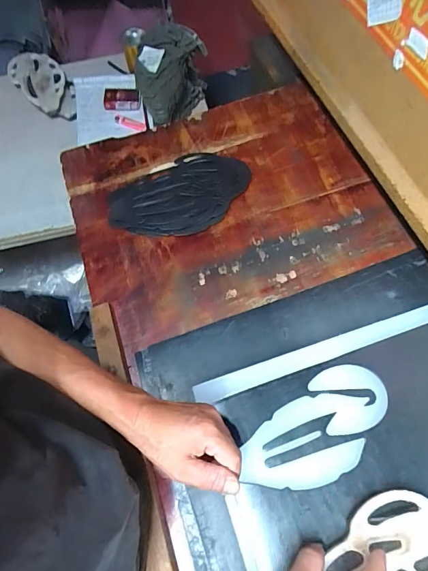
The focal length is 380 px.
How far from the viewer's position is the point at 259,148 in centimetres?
74.0

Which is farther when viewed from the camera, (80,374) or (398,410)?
(398,410)

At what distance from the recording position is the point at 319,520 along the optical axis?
0.45m

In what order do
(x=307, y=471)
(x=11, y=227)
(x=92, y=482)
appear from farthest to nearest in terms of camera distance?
1. (x=11, y=227)
2. (x=307, y=471)
3. (x=92, y=482)

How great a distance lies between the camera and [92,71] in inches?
43.64

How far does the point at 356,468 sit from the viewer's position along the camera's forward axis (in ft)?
1.55

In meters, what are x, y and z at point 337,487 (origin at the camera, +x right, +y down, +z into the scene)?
(0.149, 0.245, 0.464)

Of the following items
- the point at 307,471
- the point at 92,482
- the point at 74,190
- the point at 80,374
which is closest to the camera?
the point at 92,482

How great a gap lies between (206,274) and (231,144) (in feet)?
0.94

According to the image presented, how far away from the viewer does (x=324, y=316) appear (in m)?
0.58

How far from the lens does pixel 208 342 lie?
1.899 feet

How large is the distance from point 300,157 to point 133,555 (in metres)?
0.65

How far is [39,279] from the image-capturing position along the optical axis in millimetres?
1184

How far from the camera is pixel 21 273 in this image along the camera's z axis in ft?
3.83

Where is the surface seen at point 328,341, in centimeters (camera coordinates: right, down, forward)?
(16.2, 8.0, 54.2)

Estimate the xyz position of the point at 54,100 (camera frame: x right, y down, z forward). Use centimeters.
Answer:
(-41.6, -48.3, 99.9)

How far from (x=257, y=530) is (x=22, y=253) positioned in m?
1.05

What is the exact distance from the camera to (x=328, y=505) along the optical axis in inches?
17.92

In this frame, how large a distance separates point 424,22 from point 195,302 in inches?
18.43

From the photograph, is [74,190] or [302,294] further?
[74,190]

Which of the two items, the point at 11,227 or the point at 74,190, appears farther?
the point at 11,227

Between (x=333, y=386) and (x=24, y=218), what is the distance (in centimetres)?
74.9

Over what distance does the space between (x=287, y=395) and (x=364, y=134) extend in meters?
0.43
